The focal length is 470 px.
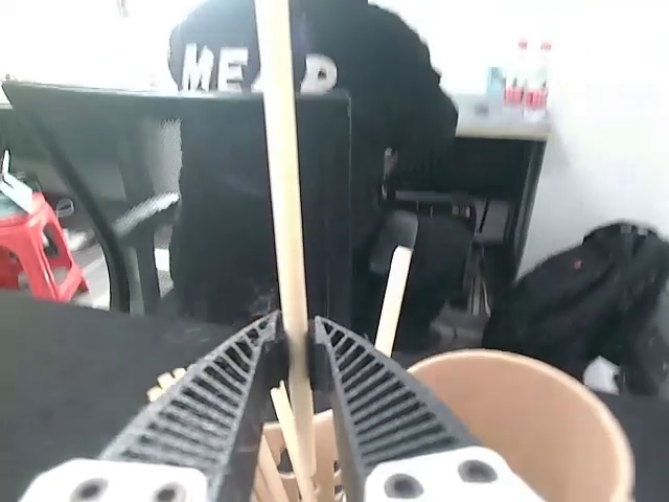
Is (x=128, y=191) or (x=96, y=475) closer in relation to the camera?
(x=96, y=475)

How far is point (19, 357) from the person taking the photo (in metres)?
0.46

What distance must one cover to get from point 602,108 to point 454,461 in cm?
139.9

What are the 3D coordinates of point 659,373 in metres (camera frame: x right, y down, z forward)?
(0.653, 0.256, 0.937)

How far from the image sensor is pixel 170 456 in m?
0.08

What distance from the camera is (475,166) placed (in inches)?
62.61

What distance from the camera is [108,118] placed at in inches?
24.47

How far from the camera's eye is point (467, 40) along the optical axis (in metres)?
1.45

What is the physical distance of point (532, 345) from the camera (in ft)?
3.83

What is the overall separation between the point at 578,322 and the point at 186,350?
3.142 feet

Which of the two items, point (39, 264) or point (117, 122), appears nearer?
point (117, 122)

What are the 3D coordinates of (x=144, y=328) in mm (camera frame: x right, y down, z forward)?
(-186, 85, 481)

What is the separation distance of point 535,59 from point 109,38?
158.1 cm

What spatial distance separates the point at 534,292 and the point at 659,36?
2.105 feet

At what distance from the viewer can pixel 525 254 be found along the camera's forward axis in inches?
62.35

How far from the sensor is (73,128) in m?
0.64

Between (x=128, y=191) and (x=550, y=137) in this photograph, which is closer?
(x=128, y=191)
